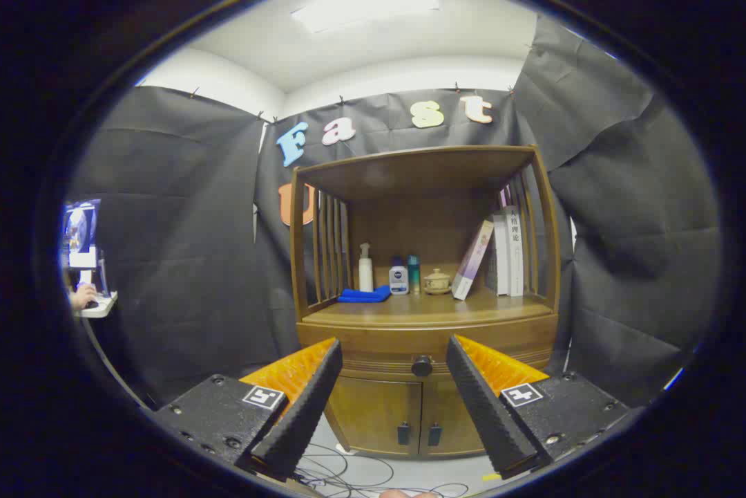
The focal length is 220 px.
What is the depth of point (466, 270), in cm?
55.2
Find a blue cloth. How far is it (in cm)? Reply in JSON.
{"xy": [353, 296], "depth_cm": 63.0}
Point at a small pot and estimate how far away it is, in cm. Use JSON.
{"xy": [436, 282], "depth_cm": 65.1}
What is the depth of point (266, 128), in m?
1.238
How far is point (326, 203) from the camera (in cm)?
63.5
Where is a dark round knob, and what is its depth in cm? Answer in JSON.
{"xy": [421, 367], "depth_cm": 34.8}
